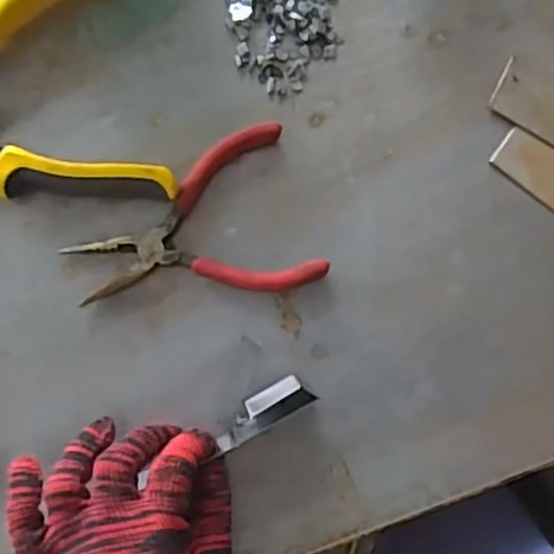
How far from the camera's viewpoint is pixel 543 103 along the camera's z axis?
491 mm

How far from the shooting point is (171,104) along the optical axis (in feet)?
1.583

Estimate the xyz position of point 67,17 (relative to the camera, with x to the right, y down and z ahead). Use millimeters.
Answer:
(-127, -155, 487)

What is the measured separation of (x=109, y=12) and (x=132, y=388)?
9.09 inches

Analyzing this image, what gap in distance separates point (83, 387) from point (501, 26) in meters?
0.347

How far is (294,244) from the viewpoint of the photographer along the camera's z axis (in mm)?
479

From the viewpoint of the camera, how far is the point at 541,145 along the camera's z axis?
1.593 ft

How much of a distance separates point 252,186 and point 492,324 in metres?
0.176

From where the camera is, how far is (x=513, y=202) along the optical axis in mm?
480

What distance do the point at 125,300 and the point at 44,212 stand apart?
0.236 ft

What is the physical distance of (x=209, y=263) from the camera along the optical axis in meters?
0.459

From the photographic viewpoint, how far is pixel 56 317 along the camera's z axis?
0.463 m

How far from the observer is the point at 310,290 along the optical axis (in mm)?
473

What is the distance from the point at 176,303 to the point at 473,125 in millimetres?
219

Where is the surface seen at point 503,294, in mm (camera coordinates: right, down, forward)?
(145, 12, 475)

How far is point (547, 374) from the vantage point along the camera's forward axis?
18.47 inches

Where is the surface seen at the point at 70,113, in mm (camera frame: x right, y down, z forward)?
(-124, -96, 475)

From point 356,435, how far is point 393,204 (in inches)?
5.83
